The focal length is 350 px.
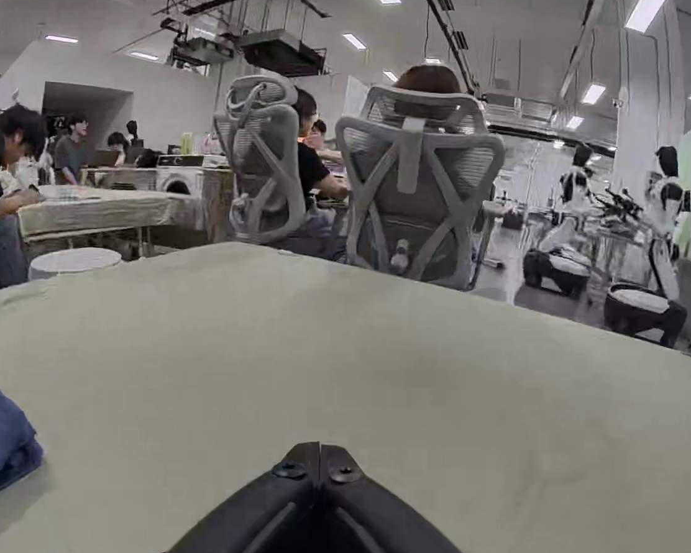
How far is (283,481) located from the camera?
3.22 inches

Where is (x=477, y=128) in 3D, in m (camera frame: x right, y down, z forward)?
(0.365, -0.408, 0.881)

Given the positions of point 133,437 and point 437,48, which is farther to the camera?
point 437,48

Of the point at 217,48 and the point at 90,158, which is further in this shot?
the point at 217,48

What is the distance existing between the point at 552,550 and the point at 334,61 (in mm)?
7895

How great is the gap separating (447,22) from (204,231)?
586.5 cm

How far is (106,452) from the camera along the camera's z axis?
0.236 m

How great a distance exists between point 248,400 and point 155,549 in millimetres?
200

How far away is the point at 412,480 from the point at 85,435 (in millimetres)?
303

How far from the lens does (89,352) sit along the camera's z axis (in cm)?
38.1

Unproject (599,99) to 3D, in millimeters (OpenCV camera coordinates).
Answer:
(5035, -3517, 5291)

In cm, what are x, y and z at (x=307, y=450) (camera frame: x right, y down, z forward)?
(-1.1, 5.3, 9.9)

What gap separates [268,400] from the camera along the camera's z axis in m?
0.364

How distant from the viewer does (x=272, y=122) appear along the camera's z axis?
1.278 metres

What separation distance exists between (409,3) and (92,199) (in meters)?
6.306

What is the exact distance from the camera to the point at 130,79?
202.73 inches

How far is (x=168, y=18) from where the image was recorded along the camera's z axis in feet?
15.621

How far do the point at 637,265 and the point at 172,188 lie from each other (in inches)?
164.36

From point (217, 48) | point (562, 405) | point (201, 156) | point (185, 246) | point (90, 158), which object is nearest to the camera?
point (562, 405)

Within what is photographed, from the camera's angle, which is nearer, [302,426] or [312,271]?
[302,426]

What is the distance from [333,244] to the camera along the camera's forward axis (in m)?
1.530

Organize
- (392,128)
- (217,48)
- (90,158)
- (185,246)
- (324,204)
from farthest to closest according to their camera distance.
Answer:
(217,48) → (90,158) → (185,246) → (324,204) → (392,128)

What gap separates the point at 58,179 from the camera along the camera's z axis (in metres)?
2.856
